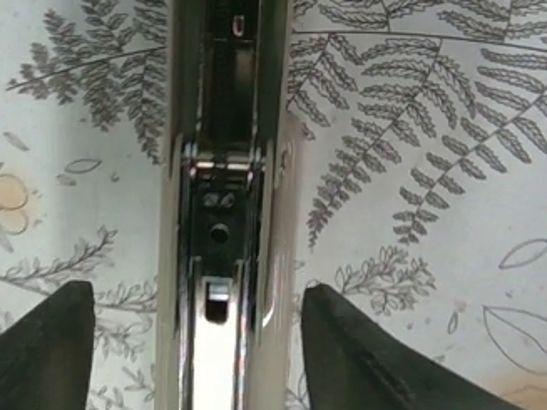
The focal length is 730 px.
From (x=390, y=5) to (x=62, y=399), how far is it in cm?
10.7

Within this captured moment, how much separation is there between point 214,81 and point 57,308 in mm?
54

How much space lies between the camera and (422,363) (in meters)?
0.102

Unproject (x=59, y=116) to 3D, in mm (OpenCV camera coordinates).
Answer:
(-52, -22, 173)

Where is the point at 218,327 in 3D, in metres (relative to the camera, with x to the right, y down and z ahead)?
(-0.012, 0.027, 0.157)

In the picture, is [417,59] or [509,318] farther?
[509,318]

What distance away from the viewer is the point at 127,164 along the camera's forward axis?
0.176m

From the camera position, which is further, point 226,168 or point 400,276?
point 400,276

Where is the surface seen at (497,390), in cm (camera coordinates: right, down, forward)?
(5.7, 4.8, 19.2)

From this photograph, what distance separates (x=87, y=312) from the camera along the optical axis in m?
0.136

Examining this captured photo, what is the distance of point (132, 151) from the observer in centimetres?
17.5

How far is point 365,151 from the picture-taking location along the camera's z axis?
17.2 cm

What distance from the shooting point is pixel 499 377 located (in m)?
0.191

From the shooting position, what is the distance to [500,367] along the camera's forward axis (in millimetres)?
190

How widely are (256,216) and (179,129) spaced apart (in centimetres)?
2.5

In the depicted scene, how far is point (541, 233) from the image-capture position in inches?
6.97

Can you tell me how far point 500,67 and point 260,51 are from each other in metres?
0.057

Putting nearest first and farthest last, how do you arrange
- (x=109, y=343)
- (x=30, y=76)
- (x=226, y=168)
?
(x=226, y=168)
(x=30, y=76)
(x=109, y=343)

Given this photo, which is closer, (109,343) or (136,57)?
(136,57)

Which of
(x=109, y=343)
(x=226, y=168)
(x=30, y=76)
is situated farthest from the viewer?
(x=109, y=343)

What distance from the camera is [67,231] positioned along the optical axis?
0.183 metres

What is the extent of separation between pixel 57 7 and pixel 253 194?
65mm

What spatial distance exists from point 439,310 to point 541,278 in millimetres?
25
